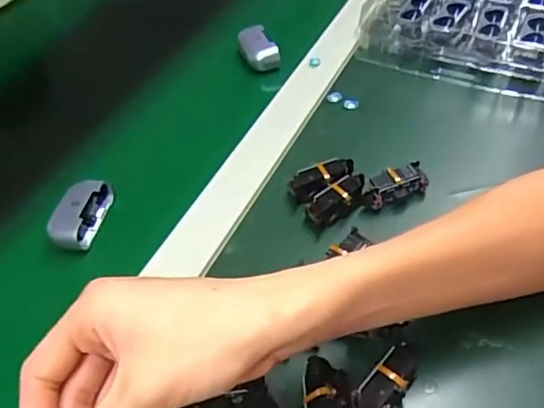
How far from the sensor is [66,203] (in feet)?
1.40

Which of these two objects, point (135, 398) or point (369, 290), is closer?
point (135, 398)

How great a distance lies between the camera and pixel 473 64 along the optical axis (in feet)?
1.63

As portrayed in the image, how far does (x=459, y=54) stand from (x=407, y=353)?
0.999 feet

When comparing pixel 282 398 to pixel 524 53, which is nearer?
pixel 282 398

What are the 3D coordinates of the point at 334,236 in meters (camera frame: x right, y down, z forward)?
(0.046, 0.024, 0.406)

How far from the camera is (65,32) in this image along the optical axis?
1.12m

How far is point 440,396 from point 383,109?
27.4cm

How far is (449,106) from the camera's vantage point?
507mm

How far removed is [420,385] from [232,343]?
0.14 m

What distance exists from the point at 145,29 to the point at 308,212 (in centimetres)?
95.8

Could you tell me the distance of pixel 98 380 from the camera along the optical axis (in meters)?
0.27

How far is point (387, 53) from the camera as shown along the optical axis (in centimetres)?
55.0

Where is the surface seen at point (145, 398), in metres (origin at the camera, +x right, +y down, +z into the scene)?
(-0.053, 0.082, 0.237)

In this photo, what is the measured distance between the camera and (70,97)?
121.1 centimetres

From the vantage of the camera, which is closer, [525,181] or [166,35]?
[525,181]

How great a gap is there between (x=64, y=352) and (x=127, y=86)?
1109mm

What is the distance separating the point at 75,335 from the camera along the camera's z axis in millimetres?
255

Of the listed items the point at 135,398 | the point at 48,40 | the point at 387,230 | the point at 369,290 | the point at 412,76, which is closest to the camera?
the point at 135,398

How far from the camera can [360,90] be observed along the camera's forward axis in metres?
0.52

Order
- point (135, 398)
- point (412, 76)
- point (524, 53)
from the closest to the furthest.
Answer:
point (135, 398), point (524, 53), point (412, 76)

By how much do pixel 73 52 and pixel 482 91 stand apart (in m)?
0.92

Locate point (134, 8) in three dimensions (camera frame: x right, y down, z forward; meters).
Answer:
(-0.290, -0.414, 1.198)
